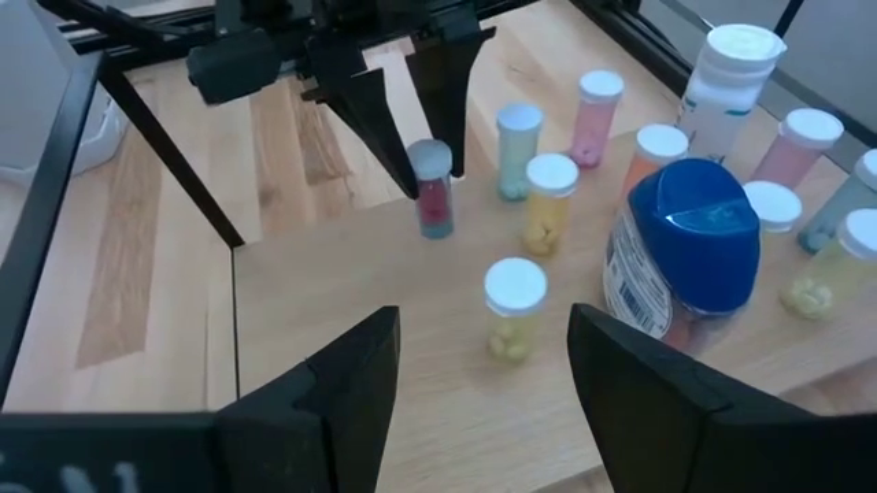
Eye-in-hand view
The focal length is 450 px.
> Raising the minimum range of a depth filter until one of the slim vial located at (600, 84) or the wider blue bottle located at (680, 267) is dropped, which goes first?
the wider blue bottle
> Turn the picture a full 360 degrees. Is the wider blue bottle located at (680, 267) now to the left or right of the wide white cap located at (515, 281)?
right
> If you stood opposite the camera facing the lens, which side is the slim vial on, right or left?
left
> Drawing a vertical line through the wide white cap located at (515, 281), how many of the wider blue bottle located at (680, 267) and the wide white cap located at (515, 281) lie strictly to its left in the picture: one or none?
none
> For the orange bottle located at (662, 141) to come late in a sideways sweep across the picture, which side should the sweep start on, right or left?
left
